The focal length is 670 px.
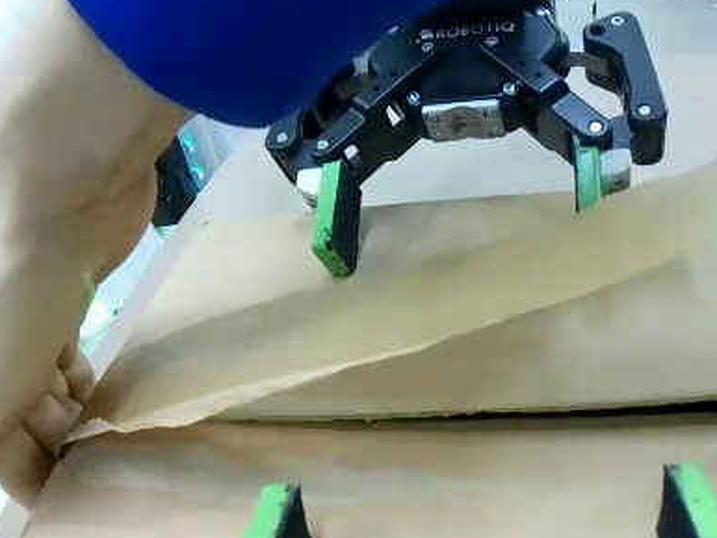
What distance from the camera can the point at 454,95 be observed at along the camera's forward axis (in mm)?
250

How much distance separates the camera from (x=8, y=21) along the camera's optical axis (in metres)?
0.50

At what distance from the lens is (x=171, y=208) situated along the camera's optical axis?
2143 millimetres

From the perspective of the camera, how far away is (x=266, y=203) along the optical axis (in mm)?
539

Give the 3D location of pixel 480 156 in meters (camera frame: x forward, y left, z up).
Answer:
(0.535, -0.097, 0.092)

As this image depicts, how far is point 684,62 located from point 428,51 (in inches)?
20.74

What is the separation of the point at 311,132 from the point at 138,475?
14.5 cm

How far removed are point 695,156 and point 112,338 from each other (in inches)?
17.72

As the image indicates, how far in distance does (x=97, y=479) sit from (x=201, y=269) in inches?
4.81

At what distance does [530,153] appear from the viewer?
0.53 m

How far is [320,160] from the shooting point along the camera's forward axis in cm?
25.3

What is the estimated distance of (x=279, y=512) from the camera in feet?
0.43

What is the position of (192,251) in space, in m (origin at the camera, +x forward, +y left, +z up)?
(0.325, 0.082, 0.009)

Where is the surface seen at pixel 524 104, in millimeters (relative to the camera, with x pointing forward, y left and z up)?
(243, -61, 62)

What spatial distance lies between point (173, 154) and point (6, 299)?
2.05 m

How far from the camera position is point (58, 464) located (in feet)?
0.71

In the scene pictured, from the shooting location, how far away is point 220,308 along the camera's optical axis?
0.27 meters
